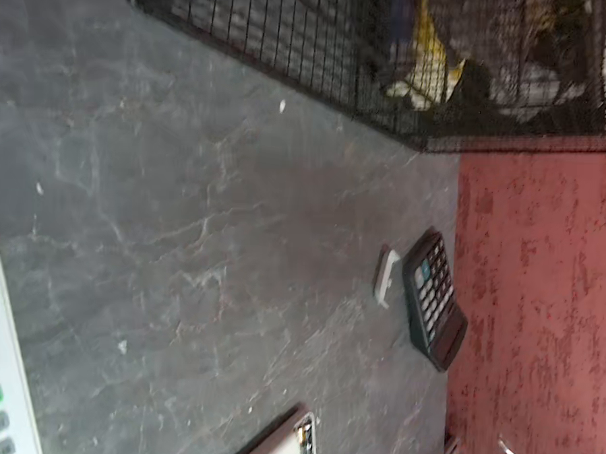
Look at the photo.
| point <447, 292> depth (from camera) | 61 cm |
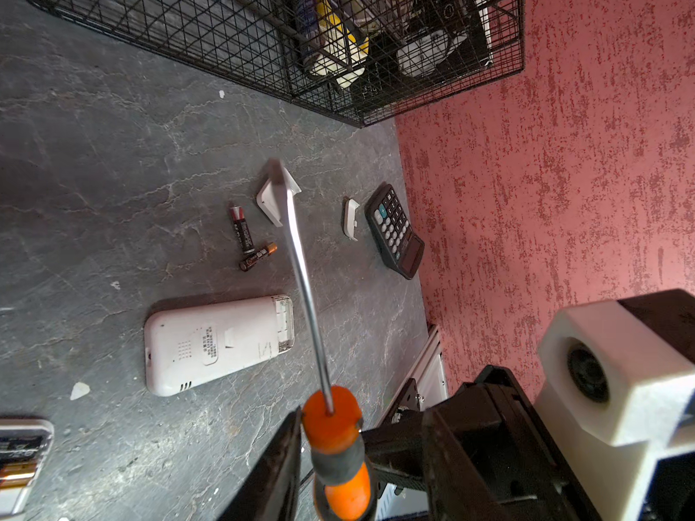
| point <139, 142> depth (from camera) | 22 cm |
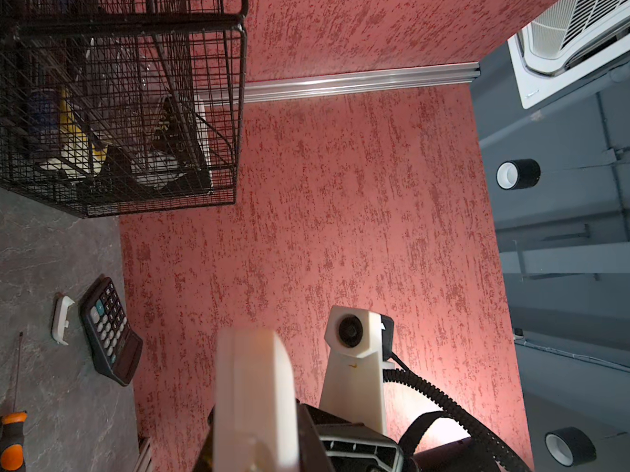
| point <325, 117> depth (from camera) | 84 cm |
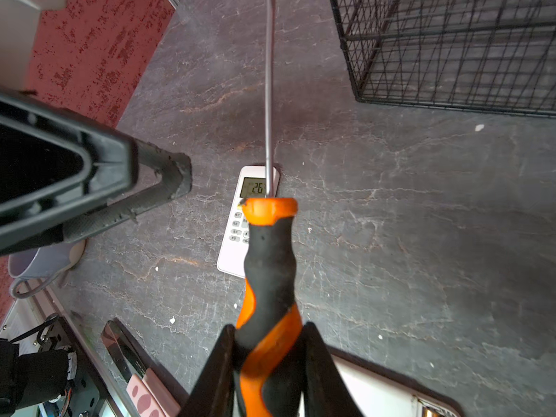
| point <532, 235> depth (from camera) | 20 cm |
